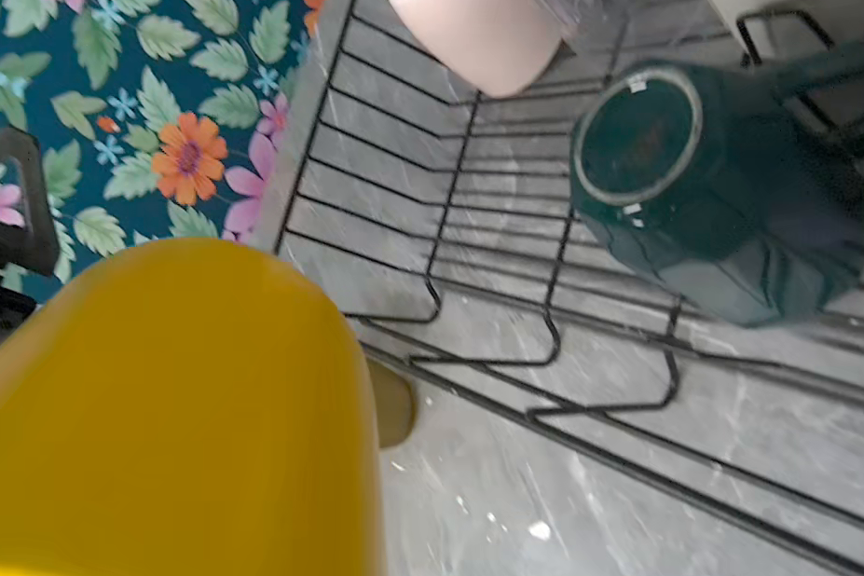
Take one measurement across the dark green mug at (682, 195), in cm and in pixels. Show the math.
True size ≈ 11.2 cm
Endpoints: (573, 205), (861, 179)
Apparent size = √((861 - 573)² + (205 - 179)²) = 289 px
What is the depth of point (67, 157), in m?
0.70
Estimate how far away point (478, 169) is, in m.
0.48
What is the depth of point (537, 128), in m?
0.44
